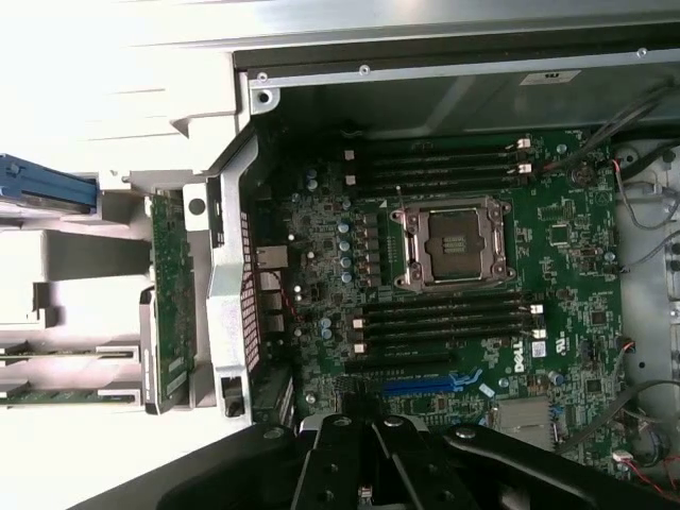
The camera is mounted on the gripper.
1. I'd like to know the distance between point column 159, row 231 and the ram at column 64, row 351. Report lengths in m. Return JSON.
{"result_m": 0.166}
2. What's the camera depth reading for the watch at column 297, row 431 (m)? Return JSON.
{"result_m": null}
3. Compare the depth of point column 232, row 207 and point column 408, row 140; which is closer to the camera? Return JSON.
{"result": "point column 232, row 207"}
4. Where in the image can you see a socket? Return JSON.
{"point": [454, 248]}
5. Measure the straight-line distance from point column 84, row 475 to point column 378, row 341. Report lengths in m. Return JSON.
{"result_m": 0.291}
